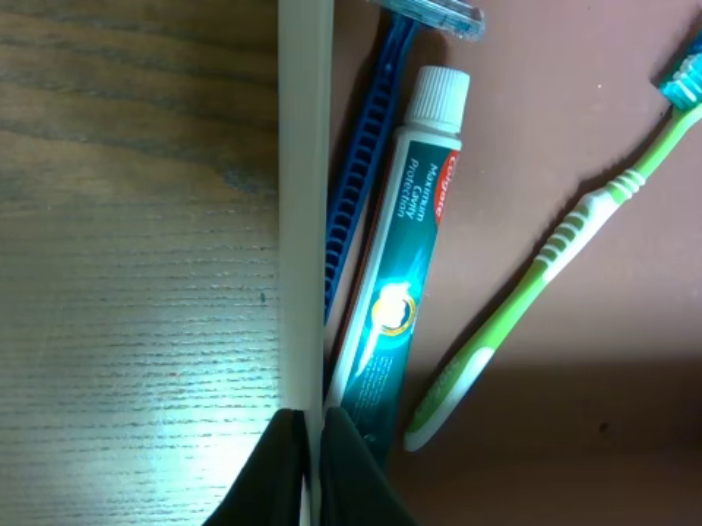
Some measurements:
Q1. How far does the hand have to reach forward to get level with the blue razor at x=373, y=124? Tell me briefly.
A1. 0.082 m forward.

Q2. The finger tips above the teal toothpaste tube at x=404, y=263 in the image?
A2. No.

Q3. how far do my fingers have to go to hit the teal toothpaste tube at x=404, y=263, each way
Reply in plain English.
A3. 0.033 m to the right, 0.007 m up and 0.063 m forward, relative to the hand.

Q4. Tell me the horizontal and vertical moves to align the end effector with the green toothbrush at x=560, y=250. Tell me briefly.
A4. Just 0.094 m to the right and 0.002 m up.

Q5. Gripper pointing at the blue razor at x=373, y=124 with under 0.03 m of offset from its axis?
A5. no

